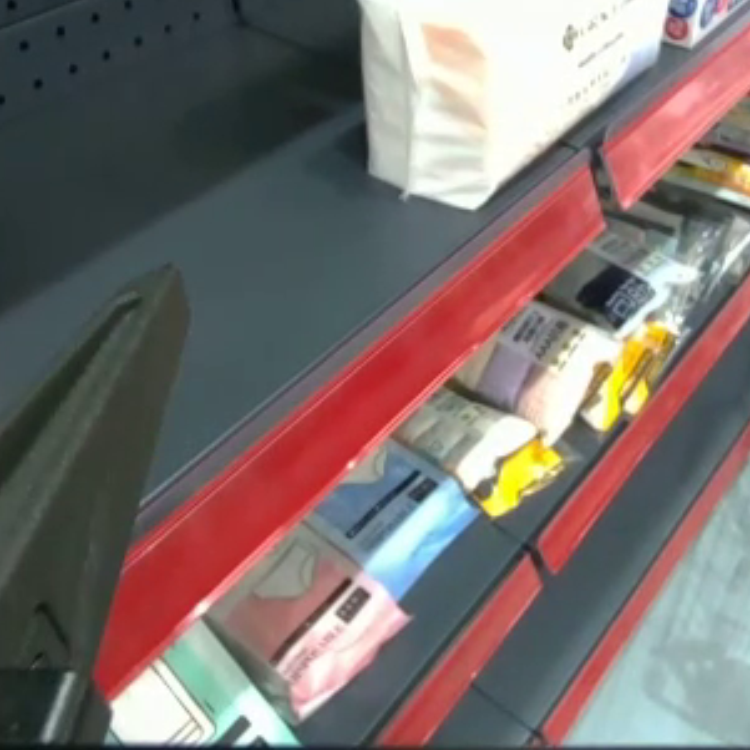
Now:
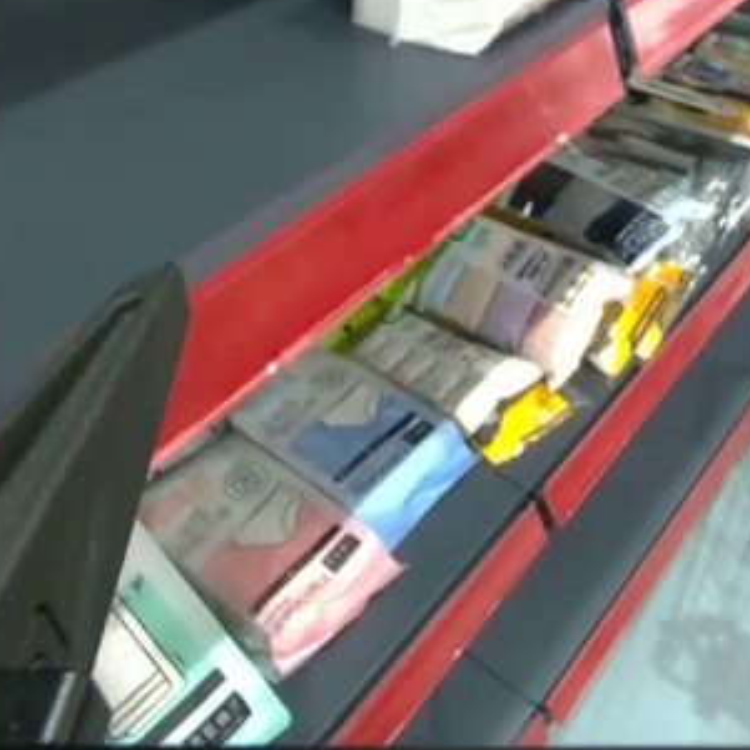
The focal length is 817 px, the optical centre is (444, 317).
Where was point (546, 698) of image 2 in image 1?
[542, 725]
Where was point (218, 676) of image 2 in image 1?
[244, 722]
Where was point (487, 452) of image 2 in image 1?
[486, 506]
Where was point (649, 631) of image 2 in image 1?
[639, 657]
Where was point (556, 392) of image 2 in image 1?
[550, 448]
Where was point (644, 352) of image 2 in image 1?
[632, 408]
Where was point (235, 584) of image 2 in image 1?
[257, 635]
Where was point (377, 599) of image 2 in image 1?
[386, 647]
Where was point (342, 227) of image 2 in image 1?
[364, 385]
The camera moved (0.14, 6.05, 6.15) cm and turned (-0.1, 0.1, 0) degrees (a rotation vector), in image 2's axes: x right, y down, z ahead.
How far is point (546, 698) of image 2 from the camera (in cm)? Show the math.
In image 1: (542, 725)
Lens distortion: small
With the camera's turn undone = (542, 725) rotated by (0.1, -0.1, 0) degrees = (540, 723)
Disparity in y = 723 - 698 = 25 px
Pixels from centre = 723 - 317 = 406 px
Depth = (focal length * move down - pixels from centre * move ahead) / disparity = (817 * 6.05 - 406 * 6.15) / 25 = (4942.85 - 2496.9) / 25 = 2445.95 / 25 = 97.8 cm
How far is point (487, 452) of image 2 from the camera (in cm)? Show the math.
In image 1: (486, 506)
Lens distortion: small
With the camera's turn undone = (486, 506) rotated by (0.1, -0.1, 0) degrees = (485, 504)
Disparity in y = 504 - 452 = 52 px
Pixels from centre = 504 - 317 = 187 px
Depth = (focal length * move down - pixels from centre * move ahead) / disparity = (817 * 6.05 - 187 * 6.15) / 52 = (4942.85 - 1150.05) / 52 = 3792.8 / 52 = 72.9 cm
